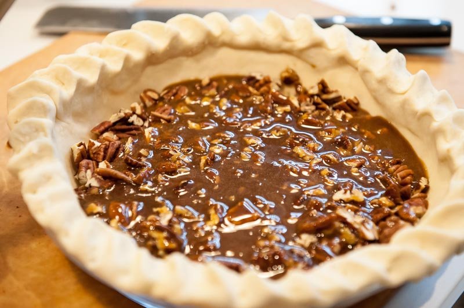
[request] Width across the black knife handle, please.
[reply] Width-wise, the black knife handle comes in at 0.020 metres.
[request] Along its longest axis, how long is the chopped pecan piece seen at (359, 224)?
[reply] The longest side of the chopped pecan piece seen at (359, 224) is approximately 0.026 metres.
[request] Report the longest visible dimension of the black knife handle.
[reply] The true length of the black knife handle, not its pixel size, is 0.101 metres.
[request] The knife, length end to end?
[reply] The object referred to as the knife is roughly 0.311 metres long.
